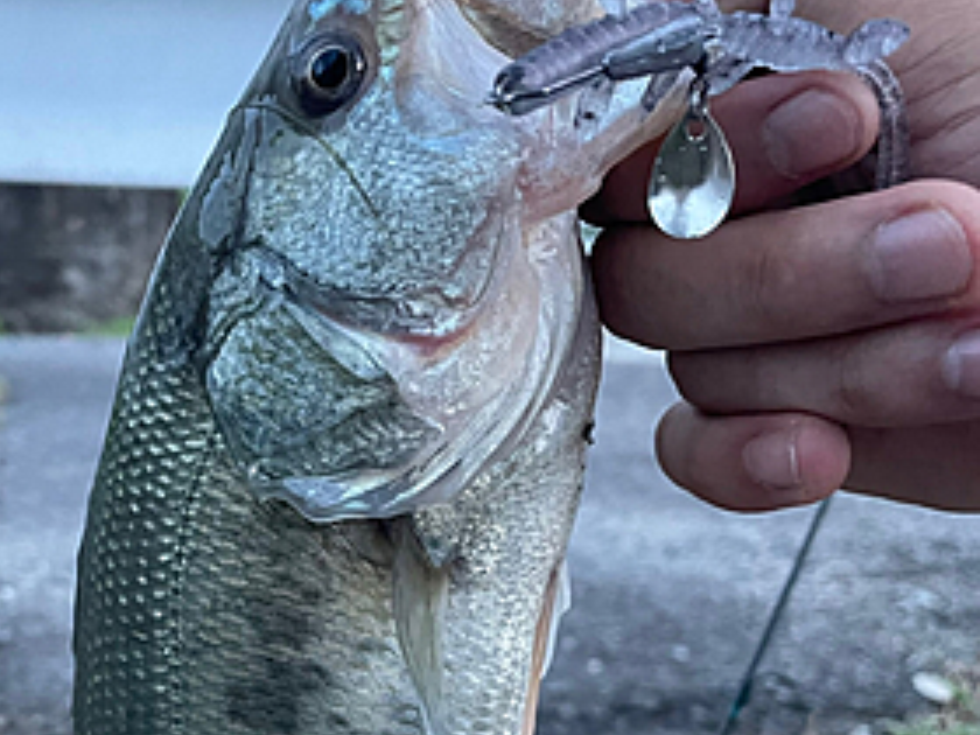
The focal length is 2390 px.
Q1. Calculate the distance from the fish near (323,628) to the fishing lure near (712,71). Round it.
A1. Around 10 cm.

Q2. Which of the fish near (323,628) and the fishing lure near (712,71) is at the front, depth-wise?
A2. Pretty sure it's the fishing lure.

